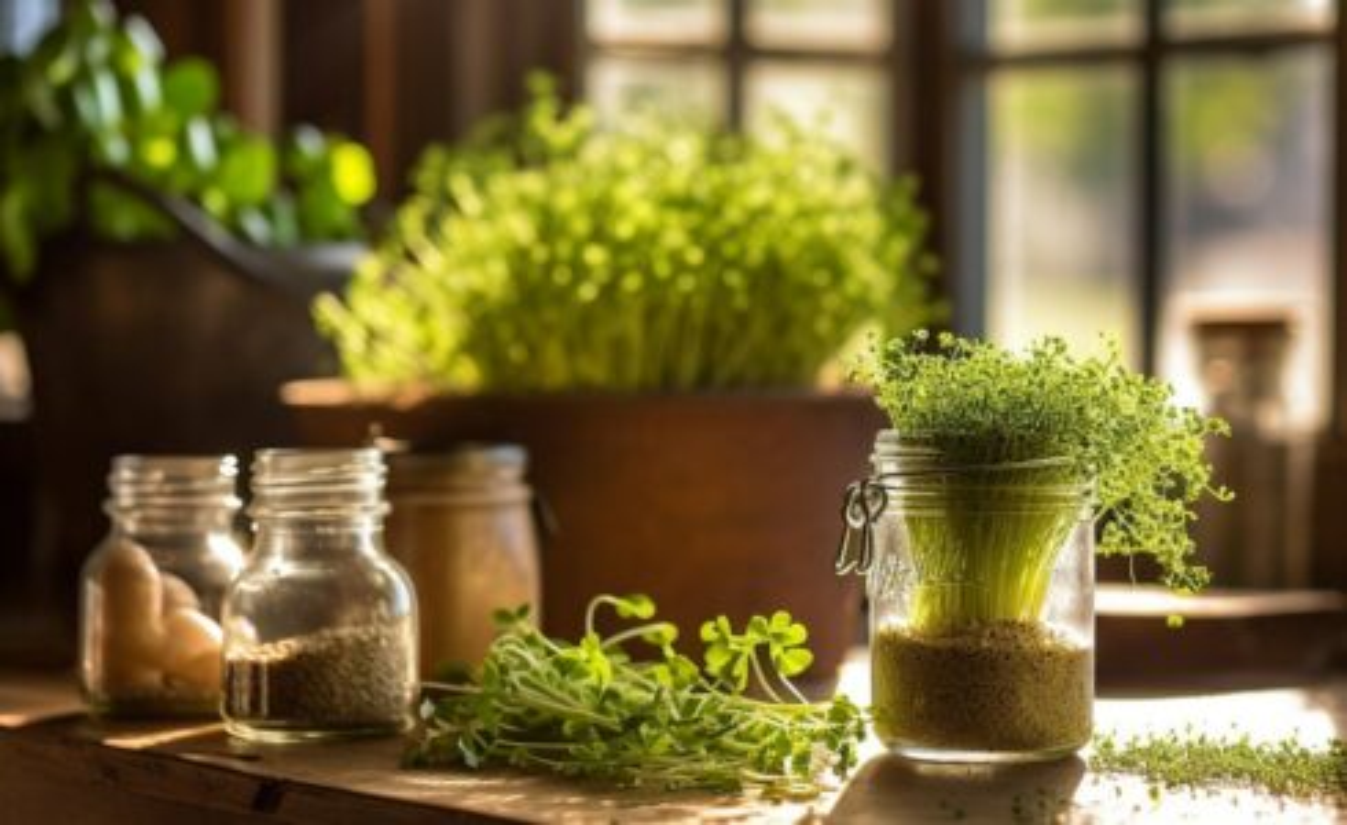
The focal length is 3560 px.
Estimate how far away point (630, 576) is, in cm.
161.4
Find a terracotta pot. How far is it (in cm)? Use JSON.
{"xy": [658, 493], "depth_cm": 160.7}
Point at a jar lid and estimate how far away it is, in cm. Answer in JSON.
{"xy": [460, 466], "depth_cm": 155.6}
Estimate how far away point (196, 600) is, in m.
1.53
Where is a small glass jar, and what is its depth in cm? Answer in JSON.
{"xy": [977, 603], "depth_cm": 133.1}
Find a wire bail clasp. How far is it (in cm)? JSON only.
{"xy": [859, 526], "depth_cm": 139.4}
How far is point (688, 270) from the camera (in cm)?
163.2
